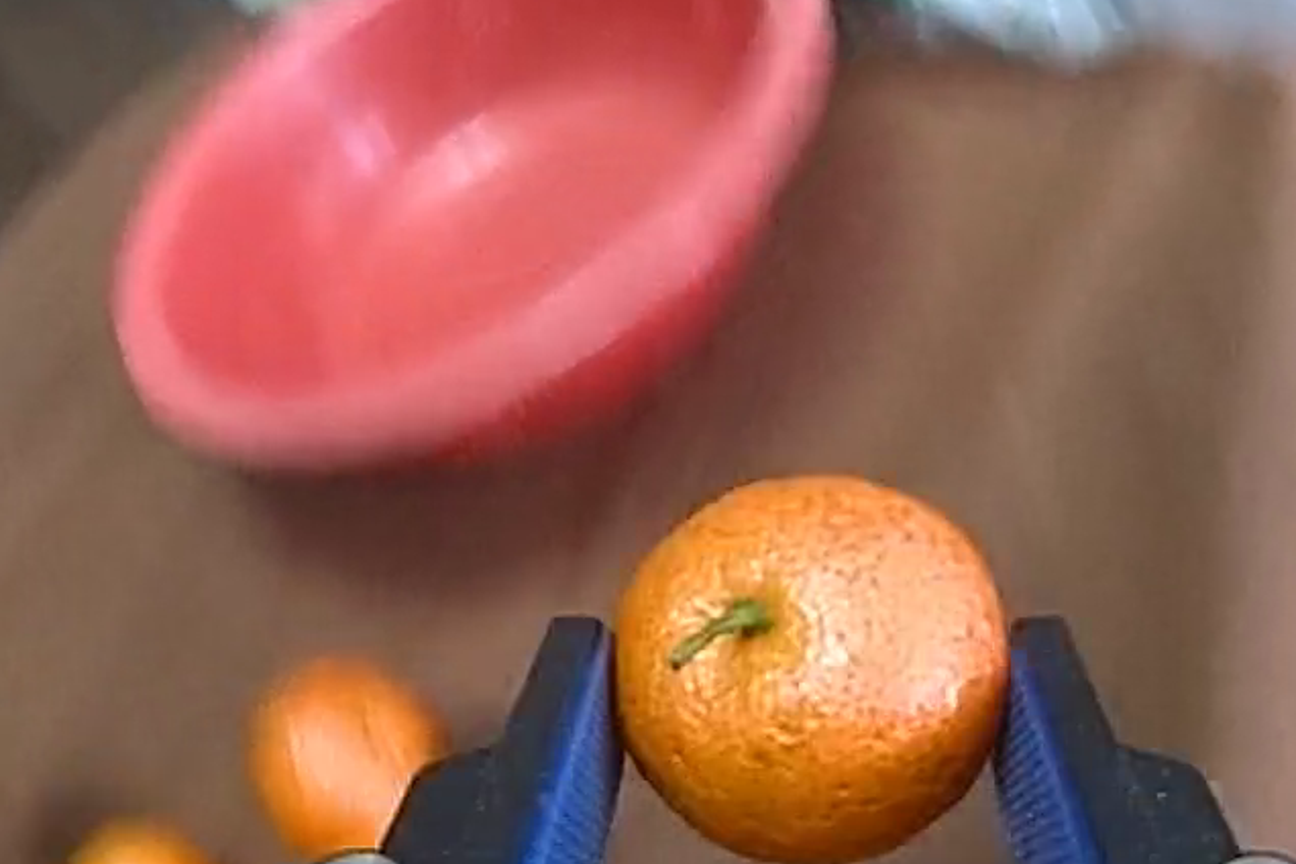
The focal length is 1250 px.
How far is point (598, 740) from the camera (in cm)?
10.6
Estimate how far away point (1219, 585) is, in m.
0.217
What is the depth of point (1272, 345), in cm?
24.5
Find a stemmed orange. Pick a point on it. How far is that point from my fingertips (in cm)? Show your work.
Where the fingertips would meet: at (813, 678), depth ≈ 12.9 cm
Stemmed orange: at (812, 671), depth ≈ 10.7 cm
Forward = object depth - fingertip depth = 10.7 - 12.9 = -2.2 cm
Right of the fingertips ≈ 0.0 cm
Down from the fingertips ≈ -0.7 cm
Distance = sqrt(forward^2 + right^2 + down^2) = sqrt((-2.2)^2 + 0.0^2 + (-0.7)^2) = 2.3 cm
